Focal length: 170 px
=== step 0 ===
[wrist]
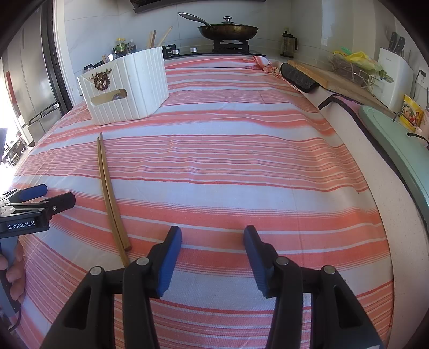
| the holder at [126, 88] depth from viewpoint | 8 inches |
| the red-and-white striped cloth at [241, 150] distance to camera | 7 inches |
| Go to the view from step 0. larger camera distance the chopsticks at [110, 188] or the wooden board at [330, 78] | the wooden board |
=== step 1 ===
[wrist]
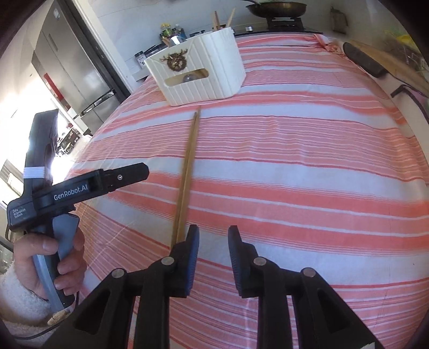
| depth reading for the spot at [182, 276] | 3 inches |
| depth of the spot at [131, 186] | 8 inches |
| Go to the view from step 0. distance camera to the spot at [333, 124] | 8 inches |
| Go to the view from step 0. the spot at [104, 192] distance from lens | 6 inches |
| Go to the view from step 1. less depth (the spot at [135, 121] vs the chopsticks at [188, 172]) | the chopsticks at [188, 172] |
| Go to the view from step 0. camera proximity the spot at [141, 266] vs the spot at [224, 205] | the spot at [141, 266] |
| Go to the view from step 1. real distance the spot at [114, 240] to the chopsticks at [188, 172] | 5 inches |
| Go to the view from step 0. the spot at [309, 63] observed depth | 21 inches |
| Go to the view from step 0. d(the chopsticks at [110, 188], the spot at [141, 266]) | 5 inches |
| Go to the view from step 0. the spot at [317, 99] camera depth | 9 inches |
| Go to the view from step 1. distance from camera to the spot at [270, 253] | 5 inches |
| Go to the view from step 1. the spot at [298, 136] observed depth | 7 inches |
